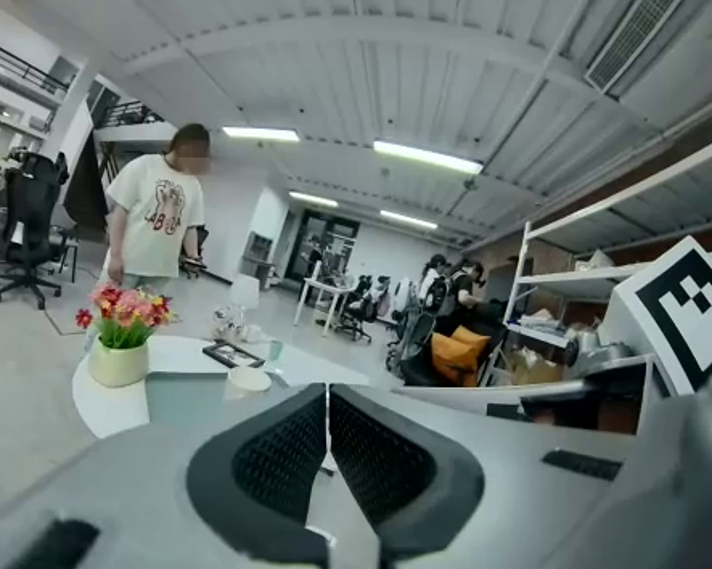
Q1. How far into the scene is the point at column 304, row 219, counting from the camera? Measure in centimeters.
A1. 520.7 centimeters

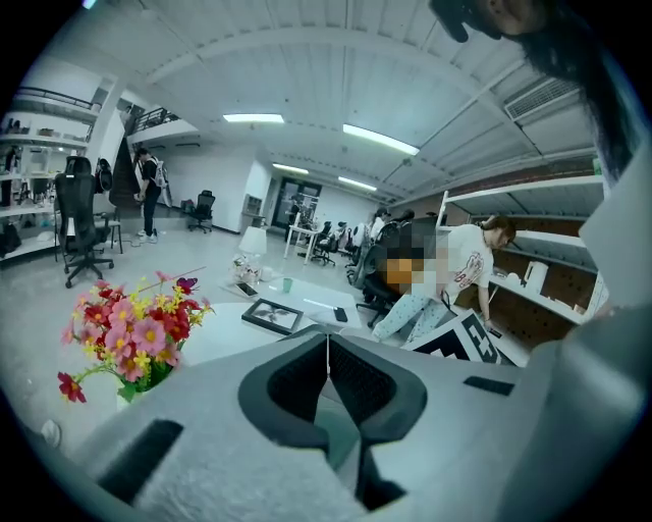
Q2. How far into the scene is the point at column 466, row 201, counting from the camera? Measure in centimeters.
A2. 150.8 centimeters

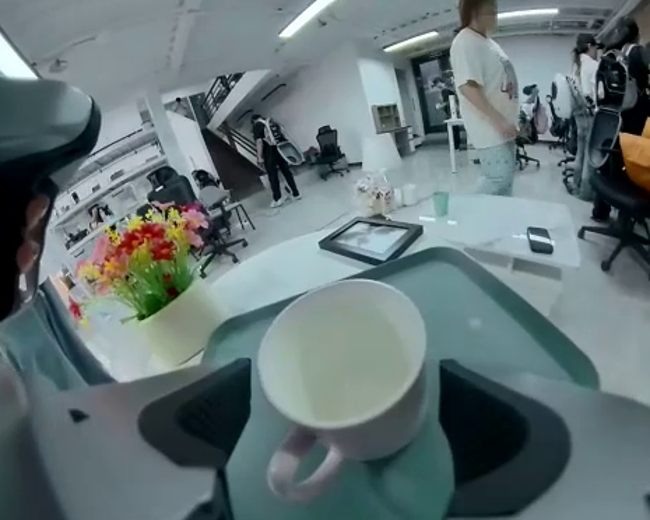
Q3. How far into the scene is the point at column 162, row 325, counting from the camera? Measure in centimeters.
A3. 21.7 centimeters

